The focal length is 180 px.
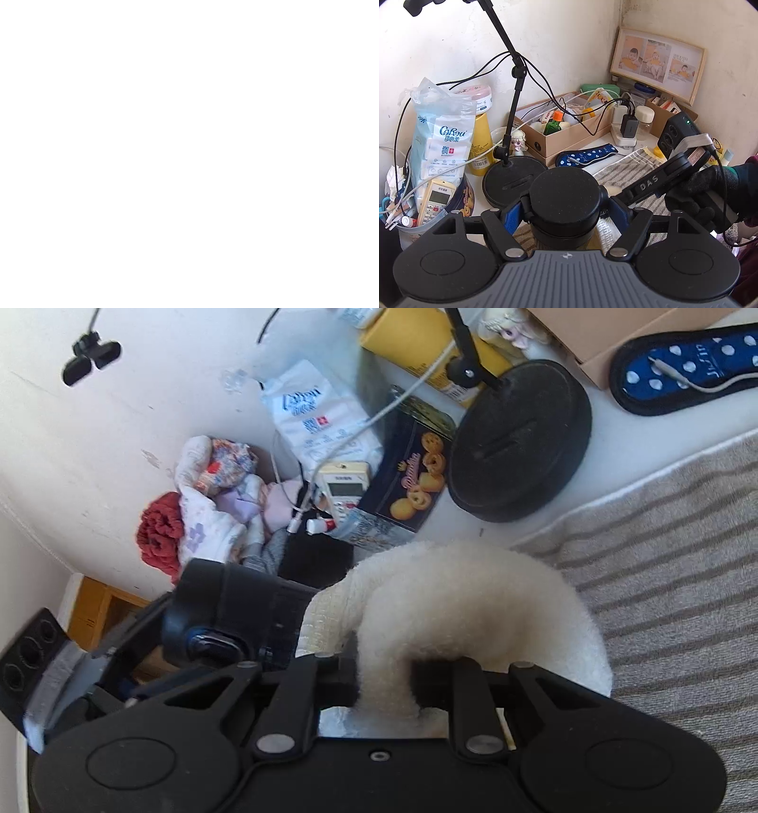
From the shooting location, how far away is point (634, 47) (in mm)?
588

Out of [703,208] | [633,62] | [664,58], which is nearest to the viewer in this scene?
[703,208]

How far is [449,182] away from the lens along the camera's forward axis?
27.0 cm

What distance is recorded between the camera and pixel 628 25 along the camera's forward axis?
1.871ft

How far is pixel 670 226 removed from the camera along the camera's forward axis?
7.2cm

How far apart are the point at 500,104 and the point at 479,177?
0.215 meters

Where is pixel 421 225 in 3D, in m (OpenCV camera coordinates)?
(-0.258, 0.120, 0.218)

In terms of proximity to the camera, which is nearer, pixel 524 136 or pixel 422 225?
pixel 422 225

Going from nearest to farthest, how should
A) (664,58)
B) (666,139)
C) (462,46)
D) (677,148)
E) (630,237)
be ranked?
1. (630,237)
2. (677,148)
3. (666,139)
4. (462,46)
5. (664,58)

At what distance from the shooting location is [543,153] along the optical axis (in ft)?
1.438

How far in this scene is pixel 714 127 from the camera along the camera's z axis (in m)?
0.494

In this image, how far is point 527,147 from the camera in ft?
1.511

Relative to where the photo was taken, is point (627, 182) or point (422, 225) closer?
point (422, 225)

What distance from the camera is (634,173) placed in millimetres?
449

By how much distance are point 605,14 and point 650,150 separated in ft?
1.812

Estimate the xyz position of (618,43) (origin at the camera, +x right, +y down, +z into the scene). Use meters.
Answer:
(0.223, -0.495, 0.626)

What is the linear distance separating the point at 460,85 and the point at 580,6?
1.516ft

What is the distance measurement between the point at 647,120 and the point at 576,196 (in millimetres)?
502

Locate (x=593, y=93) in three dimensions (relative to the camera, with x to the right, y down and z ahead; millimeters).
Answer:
(92, -228, 592)

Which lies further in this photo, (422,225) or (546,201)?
(422,225)

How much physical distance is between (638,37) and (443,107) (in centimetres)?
72.1

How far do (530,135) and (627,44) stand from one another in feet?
1.867

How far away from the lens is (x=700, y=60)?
16.37 inches
